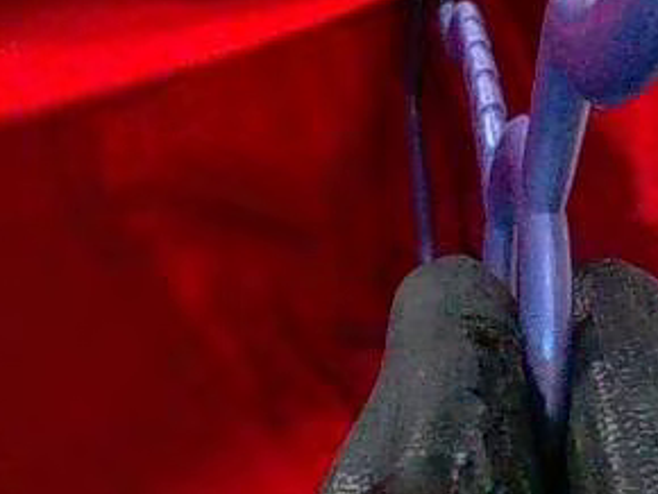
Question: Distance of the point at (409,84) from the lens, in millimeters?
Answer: Approx. 198 mm

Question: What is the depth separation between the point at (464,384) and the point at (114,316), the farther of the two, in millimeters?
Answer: Approx. 151 mm

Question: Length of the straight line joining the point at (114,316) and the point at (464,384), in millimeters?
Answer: Approx. 162 mm

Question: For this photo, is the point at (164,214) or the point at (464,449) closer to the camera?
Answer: The point at (464,449)

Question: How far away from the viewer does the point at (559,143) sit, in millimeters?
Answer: Approx. 75 mm

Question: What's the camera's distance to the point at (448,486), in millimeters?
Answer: Approx. 60 mm

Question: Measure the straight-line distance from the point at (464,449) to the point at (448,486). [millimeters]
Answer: Approx. 3 mm

